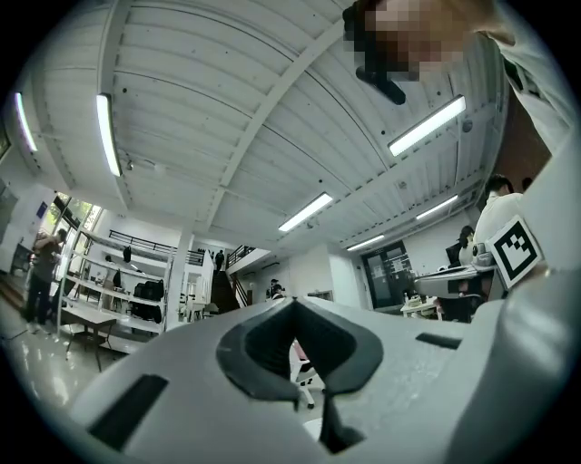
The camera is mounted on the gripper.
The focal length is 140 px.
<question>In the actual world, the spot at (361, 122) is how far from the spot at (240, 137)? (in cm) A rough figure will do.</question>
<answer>149 centimeters.</answer>
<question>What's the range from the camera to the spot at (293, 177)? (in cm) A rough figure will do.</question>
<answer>208 centimeters.</answer>
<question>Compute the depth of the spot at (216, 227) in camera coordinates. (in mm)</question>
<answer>3116 millimeters.</answer>
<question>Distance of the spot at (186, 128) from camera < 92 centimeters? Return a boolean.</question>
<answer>False</answer>
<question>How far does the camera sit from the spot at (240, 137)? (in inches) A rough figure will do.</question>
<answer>55 inches.</answer>
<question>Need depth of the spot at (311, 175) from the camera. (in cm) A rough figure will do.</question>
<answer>207 centimeters.</answer>
